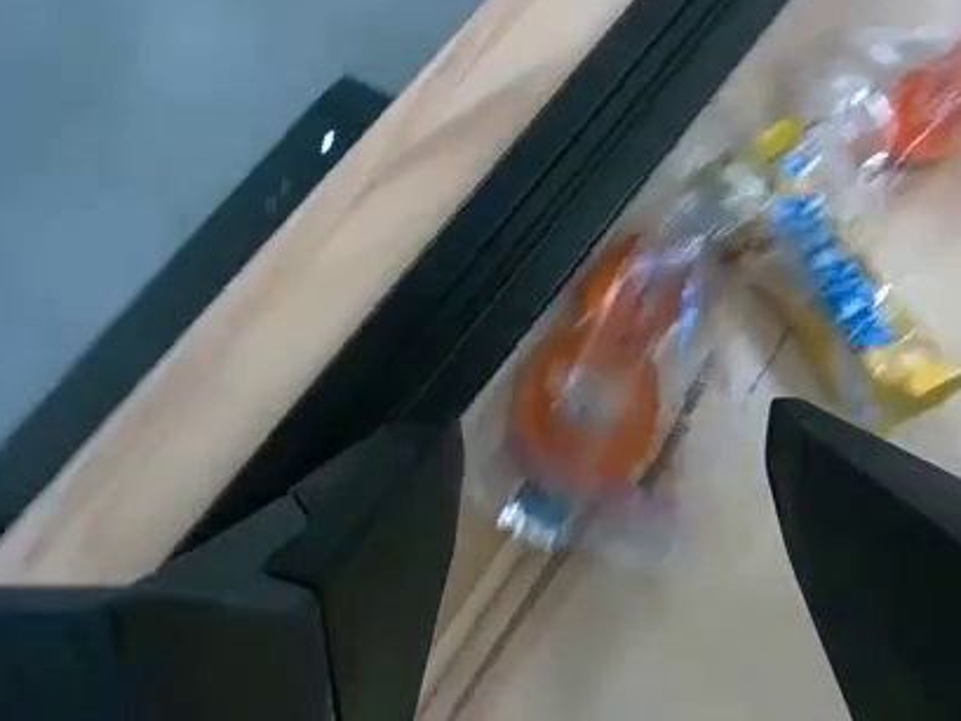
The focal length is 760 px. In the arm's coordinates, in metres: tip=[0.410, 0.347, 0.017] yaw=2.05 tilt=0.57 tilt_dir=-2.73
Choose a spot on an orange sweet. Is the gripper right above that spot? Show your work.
Orange sweet: pixel (597, 367)
Spot straight below the gripper: (611, 442)
Gap right in the image ≈ -0.002 m
Gap up in the image ≈ 0.013 m
Image right, in the arm's axes = (cos(yaw), sin(yaw)) = (cos(2.05), sin(2.05)) = (-0.461, 0.887)
Image up, in the arm's axes = (-sin(yaw), cos(yaw)) = (-0.887, -0.461)
Move = gap right × image right + gap up × image up = -0.002 × (-0.461, 0.887) + 0.013 × (-0.887, -0.461) = (-0.011, -0.008) m
Target = tip + move = (0.410, 0.347) + (-0.011, -0.008) = (0.399, 0.339) m
Length of the move = √((-0.011)² + (-0.008)²) = 0.014 m
Lined up (within 0.02 m)? 0.014 < 0.02, so yes
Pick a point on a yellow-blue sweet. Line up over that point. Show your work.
Yellow-blue sweet: pixel (847, 299)
Spot straight below the gripper: (611, 442)
Gap right in the image ≈ 0.036 m
Gap up in the image ≈ 0.022 m
Image right, in the arm's axes = (cos(yaw), sin(yaw)) = (cos(2.05), sin(2.05)) = (-0.461, 0.887)
Image up, in the arm's axes = (-sin(yaw), cos(yaw)) = (-0.887, -0.461)
Move = gap right × image right + gap up × image up = 0.036 × (-0.461, 0.887) + 0.022 × (-0.887, -0.461) = (-0.036, 0.022) m
Target = tip + move = (0.410, 0.347) + (-0.036, 0.022) = (0.374, 0.369) m
Length of the move = √((-0.036)² + 0.022²) = 0.042 m
Already lined up (within 0.02 m)? 0.042 ≥ 0.02, so no
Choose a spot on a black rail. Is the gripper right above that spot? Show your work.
Black rail: pixel (574, 156)
Spot straight below the gripper: (611, 442)
Gap right in the image ≈ -0.006 m
Gap up in the image ≈ 0.047 m
Image right, in the arm's axes = (cos(yaw), sin(yaw)) = (cos(2.05), sin(2.05)) = (-0.461, 0.887)
Image up, in the arm's axes = (-sin(yaw), cos(yaw)) = (-0.887, -0.461)
Move = gap right × image right + gap up × image up = -0.006 × (-0.461, 0.887) + 0.047 × (-0.887, -0.461) = (-0.039, -0.027) m
Target = tip + move = (0.410, 0.347) + (-0.039, -0.027) = (0.371, 0.320) m
Length of the move = √((-0.039)² + (-0.027)²) = 0.047 m
Lined up (within 0.02 m)? 0.047 ≥ 0.02, so no
